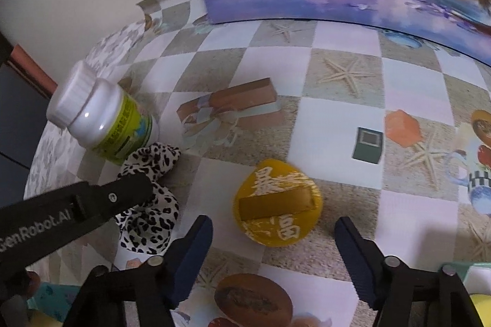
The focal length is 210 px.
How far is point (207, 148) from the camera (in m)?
0.163
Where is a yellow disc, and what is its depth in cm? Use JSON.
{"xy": [272, 176], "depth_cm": 12.6}
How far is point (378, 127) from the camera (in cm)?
14.0
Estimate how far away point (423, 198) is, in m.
0.116
